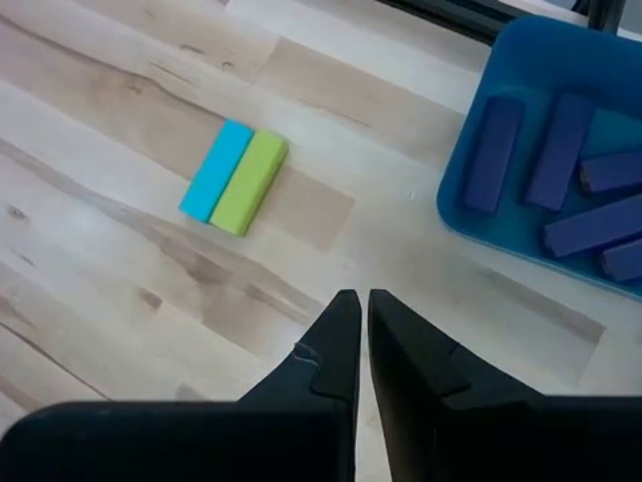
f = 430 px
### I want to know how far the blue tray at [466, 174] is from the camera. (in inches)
11.2in

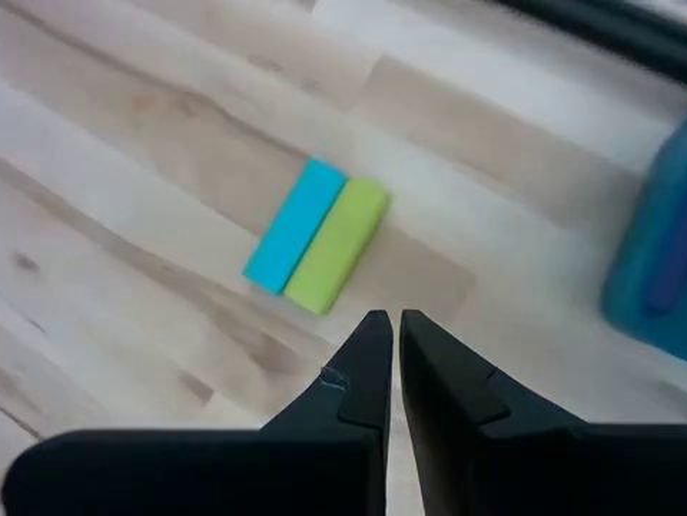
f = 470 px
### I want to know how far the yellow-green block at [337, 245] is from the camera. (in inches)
9.9in

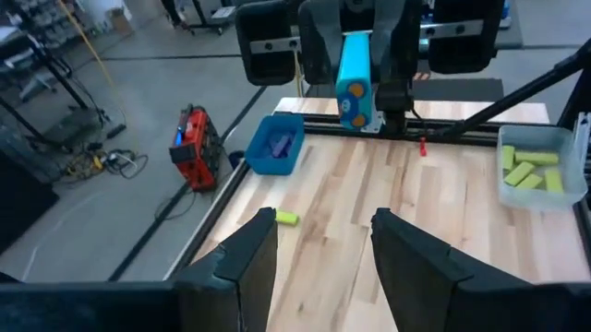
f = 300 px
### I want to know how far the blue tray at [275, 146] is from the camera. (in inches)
34.5in

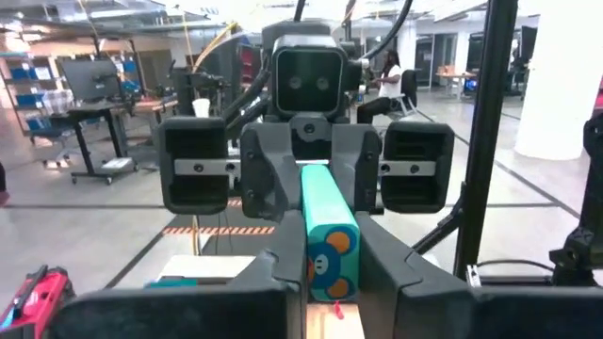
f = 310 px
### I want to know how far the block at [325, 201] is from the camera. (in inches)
4.2in

